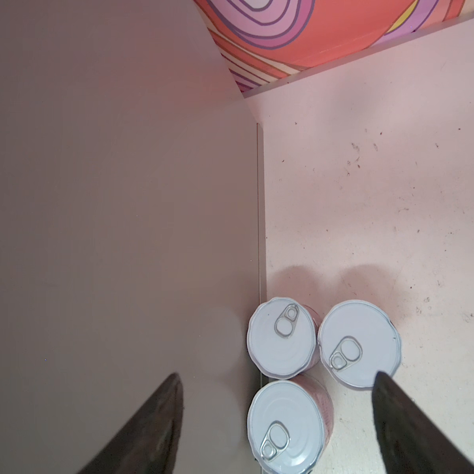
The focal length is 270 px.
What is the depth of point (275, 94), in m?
0.468
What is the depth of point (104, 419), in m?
0.130
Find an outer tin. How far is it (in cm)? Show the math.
Location: (360, 343)
Edges: (324, 366), (391, 322)
Apparent size = sqrt((391 - 324)**2 + (366 - 322)**2) = 80 px
Actual size ~ 7.4 cm
Depth = focal length * actual size / apparent size = 270 * 7.4 / 80 = 25.0 cm
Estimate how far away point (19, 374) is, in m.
0.101
